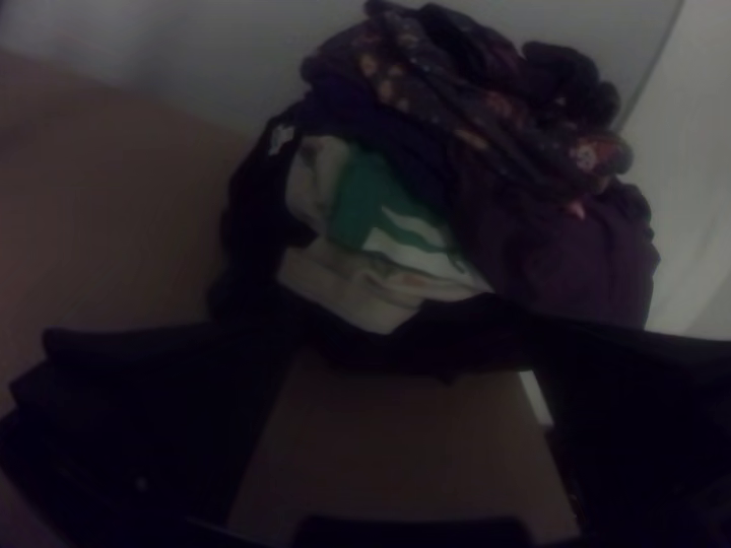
Between point 400,92 and point 354,101, what's the distance in cm?
=> Approximately 3.0 cm
Camera distance of point 246,139 in cm?
=> Approximately 50.8 cm
Let me know the depth of point 710,229. Measure in cm.
=> Approximately 70.5 cm
Range to point 222,310 in cm?
=> Approximately 23.7 cm
What depth would a depth sensor at the camera report for point 400,92 in cm?
=> Approximately 18.1 cm
Could you estimate how far point 354,101 is from the camera in cm?
=> Approximately 19.5 cm
Estimate the camera's range to point 338,186. Measure in cm.
=> Approximately 20.2 cm
Kindly provide the distance between point 710,229 and point 246,139. Measure in cm.
=> Approximately 132.0 cm
